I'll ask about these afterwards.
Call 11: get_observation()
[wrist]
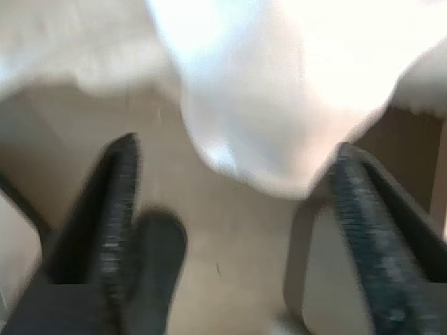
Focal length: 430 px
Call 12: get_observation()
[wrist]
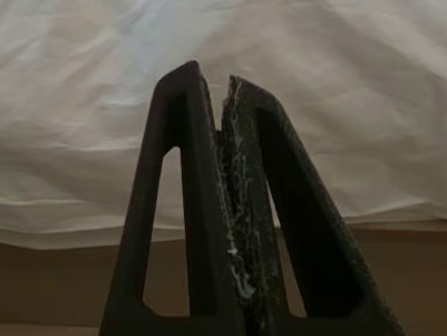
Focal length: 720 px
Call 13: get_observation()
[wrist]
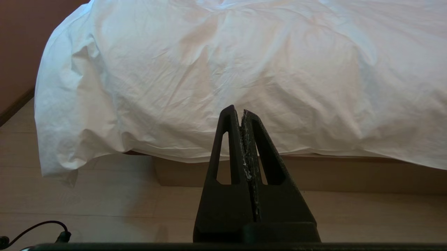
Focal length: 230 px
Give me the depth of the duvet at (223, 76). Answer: Approximately 18.2 inches.
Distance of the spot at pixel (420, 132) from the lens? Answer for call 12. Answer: Approximately 19.6 inches.
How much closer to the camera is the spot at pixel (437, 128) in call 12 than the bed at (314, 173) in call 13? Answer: 12.2 inches.
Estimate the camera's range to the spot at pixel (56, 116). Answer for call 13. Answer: Approximately 18.6 inches.
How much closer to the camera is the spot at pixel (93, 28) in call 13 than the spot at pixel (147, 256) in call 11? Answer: 11.9 inches.
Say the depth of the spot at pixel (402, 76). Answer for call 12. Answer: Approximately 18.6 inches.
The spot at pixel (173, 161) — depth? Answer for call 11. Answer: Approximately 31.7 inches.
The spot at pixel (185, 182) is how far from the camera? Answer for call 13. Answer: Approximately 34.5 inches.
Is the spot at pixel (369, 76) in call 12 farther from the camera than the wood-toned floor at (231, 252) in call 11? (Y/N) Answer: N.
